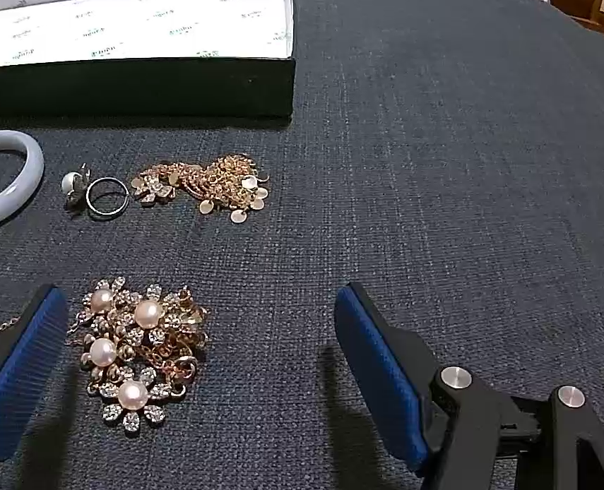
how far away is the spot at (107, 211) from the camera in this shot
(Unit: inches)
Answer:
6.8 inches.
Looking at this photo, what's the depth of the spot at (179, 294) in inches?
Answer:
5.4 inches.
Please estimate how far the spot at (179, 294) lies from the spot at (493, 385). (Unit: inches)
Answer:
4.5 inches.
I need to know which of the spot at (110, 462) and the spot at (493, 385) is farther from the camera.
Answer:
The spot at (493, 385).
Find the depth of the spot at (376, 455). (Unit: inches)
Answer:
4.8 inches.
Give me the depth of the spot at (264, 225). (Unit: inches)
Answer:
6.9 inches.
